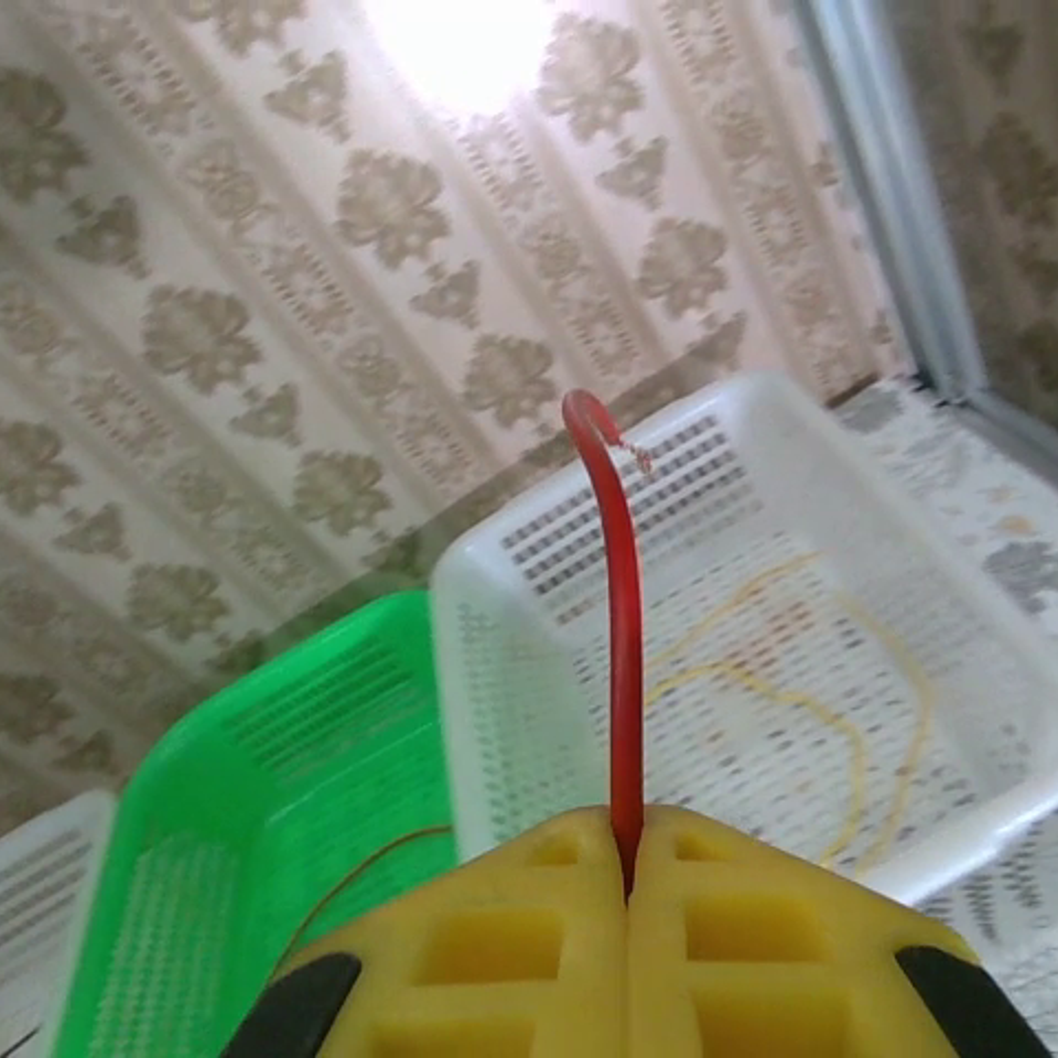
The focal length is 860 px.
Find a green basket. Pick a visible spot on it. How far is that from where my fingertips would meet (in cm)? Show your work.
Where the fingertips would meet: at (625, 856), depth ≈ 9.3 cm
Green basket: at (307, 765), depth ≈ 63.1 cm
Ahead = object depth - fingertip depth = 63.1 - 9.3 = 53.8 cm
Right of the fingertips ≈ -22.7 cm
Down from the fingertips ≈ 13.9 cm
Distance = sqrt(ahead^2 + right^2 + down^2) = sqrt(53.8^2 + (-22.7)^2 + 13.9^2) = 60.0 cm
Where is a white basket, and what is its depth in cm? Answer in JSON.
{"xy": [884, 627], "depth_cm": 48.0}
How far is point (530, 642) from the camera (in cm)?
58.2
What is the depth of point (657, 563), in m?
0.605
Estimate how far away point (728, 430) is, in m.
0.570
